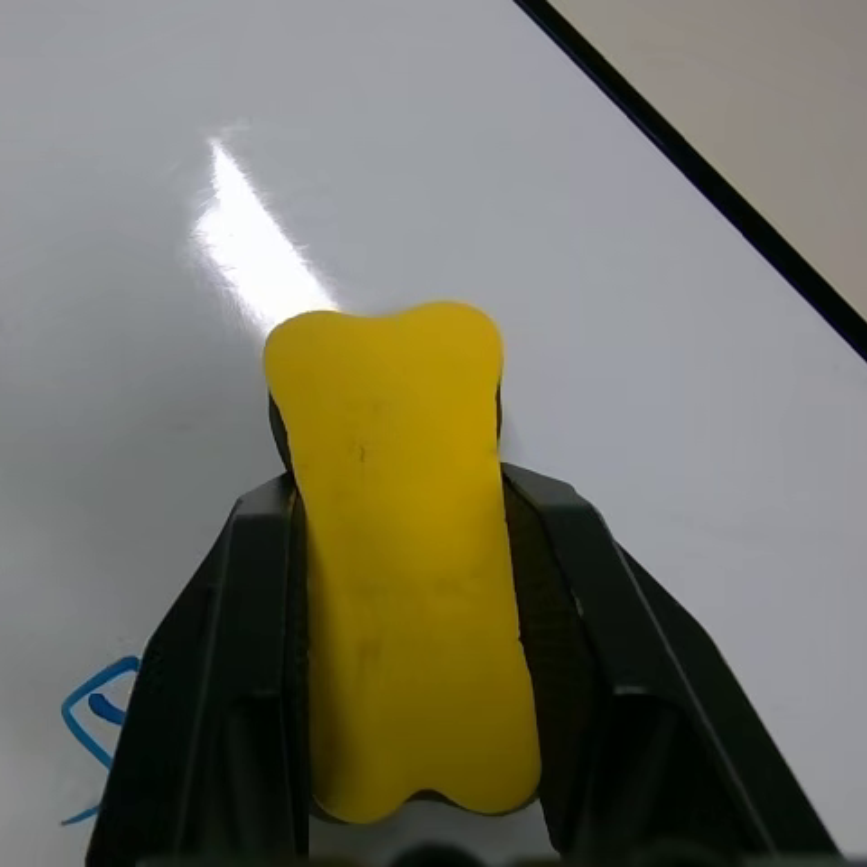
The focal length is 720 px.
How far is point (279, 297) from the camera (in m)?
0.125
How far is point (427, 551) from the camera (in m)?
0.084
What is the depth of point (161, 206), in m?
0.133
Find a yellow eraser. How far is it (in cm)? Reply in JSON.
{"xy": [387, 398], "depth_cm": 9.3}
